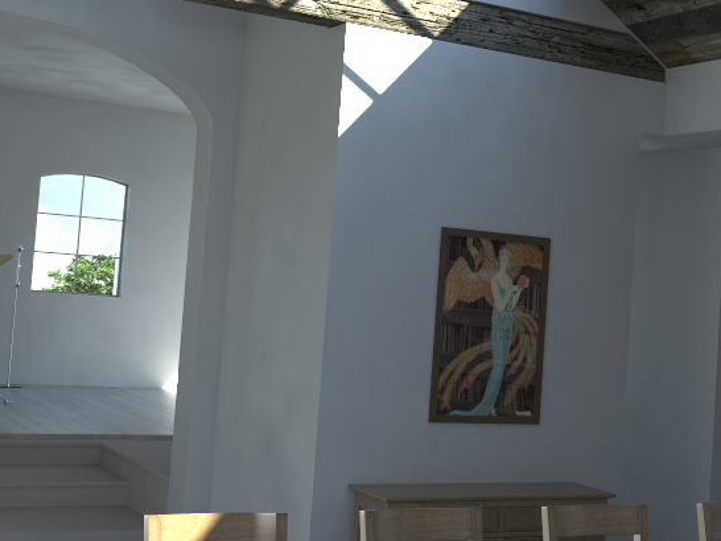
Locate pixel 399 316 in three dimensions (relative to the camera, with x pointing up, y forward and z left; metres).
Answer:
(-0.24, 6.22, -0.20)

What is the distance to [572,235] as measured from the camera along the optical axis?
679 cm

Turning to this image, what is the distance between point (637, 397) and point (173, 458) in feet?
10.1

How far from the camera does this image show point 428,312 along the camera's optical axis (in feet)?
20.7

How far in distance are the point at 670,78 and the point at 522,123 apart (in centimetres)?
113

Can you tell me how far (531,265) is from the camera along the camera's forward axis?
6.65m

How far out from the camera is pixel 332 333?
6017 millimetres

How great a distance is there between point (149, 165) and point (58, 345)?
6.88 feet

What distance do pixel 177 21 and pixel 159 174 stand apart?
18.1 ft

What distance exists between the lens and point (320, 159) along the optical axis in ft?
20.2

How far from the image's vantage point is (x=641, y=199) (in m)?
8.03

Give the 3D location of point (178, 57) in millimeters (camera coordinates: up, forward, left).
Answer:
(1275, 6898, 1085)

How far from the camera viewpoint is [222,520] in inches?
143

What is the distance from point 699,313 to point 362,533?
168 inches

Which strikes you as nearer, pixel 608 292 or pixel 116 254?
pixel 608 292

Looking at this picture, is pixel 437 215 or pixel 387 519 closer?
pixel 387 519

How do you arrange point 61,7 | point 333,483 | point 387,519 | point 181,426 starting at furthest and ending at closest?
point 181,426, point 61,7, point 333,483, point 387,519

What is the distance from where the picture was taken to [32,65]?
32.8ft

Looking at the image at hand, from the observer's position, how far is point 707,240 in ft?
24.6

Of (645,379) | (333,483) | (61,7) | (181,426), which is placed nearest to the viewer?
(333,483)

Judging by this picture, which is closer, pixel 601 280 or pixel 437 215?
pixel 437 215

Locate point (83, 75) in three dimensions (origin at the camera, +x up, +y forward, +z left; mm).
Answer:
(1758, 10372, 2497)

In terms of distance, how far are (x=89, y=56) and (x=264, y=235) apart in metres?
3.53
